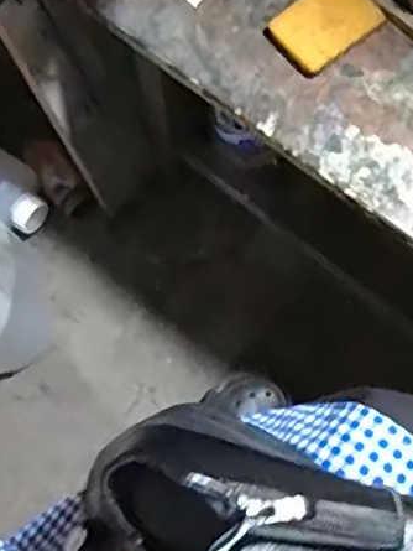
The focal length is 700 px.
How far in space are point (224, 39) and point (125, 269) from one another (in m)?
0.415

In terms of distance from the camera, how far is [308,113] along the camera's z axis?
19.76 inches

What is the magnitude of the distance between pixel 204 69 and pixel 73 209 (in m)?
0.397

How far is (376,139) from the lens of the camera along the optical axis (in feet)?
1.624

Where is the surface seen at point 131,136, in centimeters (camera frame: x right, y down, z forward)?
(-8.1, -15.0, 77.2)

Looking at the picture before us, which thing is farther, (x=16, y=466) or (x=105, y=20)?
(x=16, y=466)

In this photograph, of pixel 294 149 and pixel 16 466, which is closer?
pixel 294 149

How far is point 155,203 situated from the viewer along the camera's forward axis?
86.5cm

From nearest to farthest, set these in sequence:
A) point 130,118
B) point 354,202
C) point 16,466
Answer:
point 354,202
point 130,118
point 16,466

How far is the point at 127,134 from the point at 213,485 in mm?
564

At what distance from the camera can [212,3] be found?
52.4cm

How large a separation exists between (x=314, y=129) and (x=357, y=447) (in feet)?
0.758

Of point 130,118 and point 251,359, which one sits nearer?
point 130,118

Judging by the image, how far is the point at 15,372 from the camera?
0.868 metres

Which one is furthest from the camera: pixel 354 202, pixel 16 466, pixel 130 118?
pixel 16 466

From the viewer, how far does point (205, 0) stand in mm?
523

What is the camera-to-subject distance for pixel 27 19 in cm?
54.8

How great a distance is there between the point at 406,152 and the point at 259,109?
10.8 centimetres

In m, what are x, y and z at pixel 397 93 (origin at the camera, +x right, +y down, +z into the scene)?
(0.136, -0.129, 0.502)

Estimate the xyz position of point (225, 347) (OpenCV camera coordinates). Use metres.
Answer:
(0.024, 0.089, 0.865)

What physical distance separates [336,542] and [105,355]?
0.624 meters

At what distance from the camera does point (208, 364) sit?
0.863 metres

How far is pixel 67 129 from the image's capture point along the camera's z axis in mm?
679
